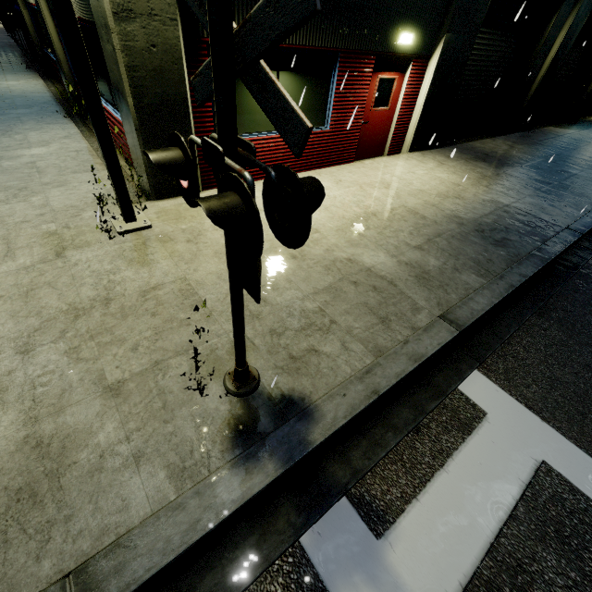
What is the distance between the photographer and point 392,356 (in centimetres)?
344

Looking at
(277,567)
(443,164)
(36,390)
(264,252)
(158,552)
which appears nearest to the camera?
(158,552)

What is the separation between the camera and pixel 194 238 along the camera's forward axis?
4.92 meters

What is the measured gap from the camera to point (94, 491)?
2.26m

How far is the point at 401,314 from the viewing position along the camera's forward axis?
158 inches

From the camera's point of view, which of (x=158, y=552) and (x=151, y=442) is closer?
(x=158, y=552)

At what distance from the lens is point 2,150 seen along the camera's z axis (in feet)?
22.6

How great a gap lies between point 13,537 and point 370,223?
599 cm

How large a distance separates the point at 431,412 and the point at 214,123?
6.16 meters

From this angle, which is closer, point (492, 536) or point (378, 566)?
point (378, 566)

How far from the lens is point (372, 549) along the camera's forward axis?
236cm

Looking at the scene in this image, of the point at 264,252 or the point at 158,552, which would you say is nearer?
the point at 158,552

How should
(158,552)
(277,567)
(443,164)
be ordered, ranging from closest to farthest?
1. (158,552)
2. (277,567)
3. (443,164)

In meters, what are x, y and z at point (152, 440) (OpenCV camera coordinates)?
(-1.24, 1.25, 2.56)

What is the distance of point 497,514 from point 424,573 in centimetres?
88

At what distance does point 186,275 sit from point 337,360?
2.42 metres

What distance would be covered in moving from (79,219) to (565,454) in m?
7.36

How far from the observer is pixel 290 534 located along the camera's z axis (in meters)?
2.33

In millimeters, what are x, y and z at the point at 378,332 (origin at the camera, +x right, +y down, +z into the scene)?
(1042, 460, 3727)

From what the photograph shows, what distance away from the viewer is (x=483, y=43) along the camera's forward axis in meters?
9.65

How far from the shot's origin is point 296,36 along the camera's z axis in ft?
18.9

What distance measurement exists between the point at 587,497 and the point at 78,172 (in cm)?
943

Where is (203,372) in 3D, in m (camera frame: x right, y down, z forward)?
(-0.96, 0.80, 3.09)
